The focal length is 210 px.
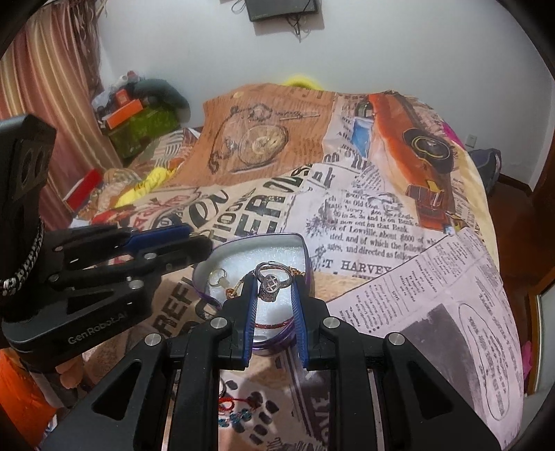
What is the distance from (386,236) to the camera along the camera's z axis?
0.19 m

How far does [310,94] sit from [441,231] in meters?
0.62

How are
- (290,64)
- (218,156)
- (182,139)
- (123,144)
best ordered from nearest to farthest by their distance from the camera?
1. (218,156)
2. (182,139)
3. (290,64)
4. (123,144)

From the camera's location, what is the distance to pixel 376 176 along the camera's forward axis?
32.0cm

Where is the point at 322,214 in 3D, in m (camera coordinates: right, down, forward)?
(0.057, -0.016, 0.228)

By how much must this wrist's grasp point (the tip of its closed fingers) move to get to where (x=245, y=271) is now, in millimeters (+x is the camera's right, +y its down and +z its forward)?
(-22, -1, 51)

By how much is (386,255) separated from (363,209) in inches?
2.50

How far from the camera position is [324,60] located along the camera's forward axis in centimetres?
93.4

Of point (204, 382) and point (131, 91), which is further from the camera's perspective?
point (131, 91)

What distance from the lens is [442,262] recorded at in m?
0.16

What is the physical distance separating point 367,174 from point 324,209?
0.504 feet

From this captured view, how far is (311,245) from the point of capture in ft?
0.68

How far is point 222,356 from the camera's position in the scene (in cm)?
6.3

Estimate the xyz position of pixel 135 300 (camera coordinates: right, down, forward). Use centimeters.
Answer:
(-5.8, 3.1, 7.6)

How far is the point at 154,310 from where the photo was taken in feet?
0.57

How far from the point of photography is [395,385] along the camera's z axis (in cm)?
4.4

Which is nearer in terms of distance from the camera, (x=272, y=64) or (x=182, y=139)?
(x=182, y=139)

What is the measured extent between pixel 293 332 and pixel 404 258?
125 millimetres

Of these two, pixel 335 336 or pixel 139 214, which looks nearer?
pixel 335 336

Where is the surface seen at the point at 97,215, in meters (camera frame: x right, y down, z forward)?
(-0.364, -0.029, 0.343)

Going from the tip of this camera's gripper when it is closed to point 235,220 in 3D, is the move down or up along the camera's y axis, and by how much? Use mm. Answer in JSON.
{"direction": "up", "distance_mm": 47}

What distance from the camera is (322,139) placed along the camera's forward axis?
0.40 m

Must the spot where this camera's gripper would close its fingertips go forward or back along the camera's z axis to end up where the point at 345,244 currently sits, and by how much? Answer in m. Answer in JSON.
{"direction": "forward", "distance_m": 0.070}

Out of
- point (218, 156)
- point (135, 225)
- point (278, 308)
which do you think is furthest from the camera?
point (218, 156)

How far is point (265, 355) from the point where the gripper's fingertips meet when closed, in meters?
0.06

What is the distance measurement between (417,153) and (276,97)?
16.07 inches

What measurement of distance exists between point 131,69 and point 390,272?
221.0 cm
